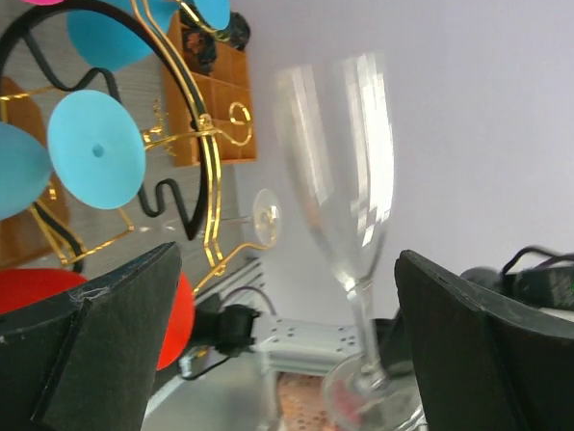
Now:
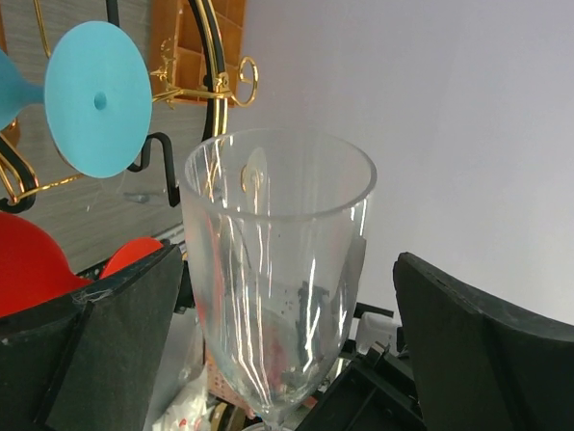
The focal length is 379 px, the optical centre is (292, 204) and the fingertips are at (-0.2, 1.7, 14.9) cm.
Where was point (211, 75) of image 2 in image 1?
[194, 118]
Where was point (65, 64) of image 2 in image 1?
[63, 124]
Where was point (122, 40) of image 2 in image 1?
[109, 102]
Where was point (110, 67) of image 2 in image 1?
[102, 124]
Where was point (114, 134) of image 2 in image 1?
[113, 174]
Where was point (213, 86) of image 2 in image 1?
[197, 126]
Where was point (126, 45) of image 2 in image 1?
[113, 106]
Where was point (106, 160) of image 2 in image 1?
[109, 194]
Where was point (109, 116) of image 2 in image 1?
[107, 160]
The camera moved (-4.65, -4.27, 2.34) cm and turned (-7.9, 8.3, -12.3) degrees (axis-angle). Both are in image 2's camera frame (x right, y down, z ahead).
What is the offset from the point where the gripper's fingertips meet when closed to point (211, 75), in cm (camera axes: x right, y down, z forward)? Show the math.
In image 1: (194, 118)
Lens distortion: small
With the camera's turn undone = (194, 118) rotated by (7.9, -8.3, 12.3) degrees = (156, 28)
Shift in x = 156 - 211 = -55 px
Pixels from centre = 156 - 292 = -136 px
Depth = (focal length × move right - pixels from centre × move ahead) / shift = (379 × (-4.65) - (-136) × 2.34) / (-55) = (-1762.35 - (-318.24)) / (-55) = -1444.11 / (-55) = 26.3 cm
Right of the camera = (x - centre x) × depth / focal length = (211 - 292) × 26.3 / 379 = -5.6 cm
Down from the camera = (y - centre y) × depth / focal length = (75 - 204) × 26.3 / 379 = -9.0 cm
From the fingertips = (right, down, depth) - fingertips = (-5.6, -9.0, 26.3) - (-0.2, 1.7, 14.9) = (-5.4, -10.7, 11.4) cm
Is that point where the fingertips would close? no
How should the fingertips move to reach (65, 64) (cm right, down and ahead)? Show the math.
In image 1: (63, 124)
Lens distortion: small
With the camera's turn undone = (63, 124) rotated by (7.9, -8.3, 12.3) degrees = (-1, -7)
Shift in y = -7 - 64 = -71 px
Pixels from centre = -7 - 204 = -211 px
Depth = (focal length × move down - pixels from centre × move ahead) / shift = (379 × (-4.27) - (-211) × 2.34) / (-71) = (-1618.33 - (-493.74)) / (-71) = -1124.59 / (-71) = 15.8 cm
Right of the camera = (x - centre x) × depth / focal length = (65 - 292) × 15.8 / 379 = -9.5 cm
Down from the camera = (y - centre y) × depth / focal length = (64 - 204) × 15.8 / 379 = -5.8 cm
From the fingertips = (right, down, depth) - fingertips = (-9.5, -5.8, 15.8) - (-0.2, 1.7, 14.9) = (-9.3, -7.5, 0.9) cm
Is that point where the fingertips would close? no
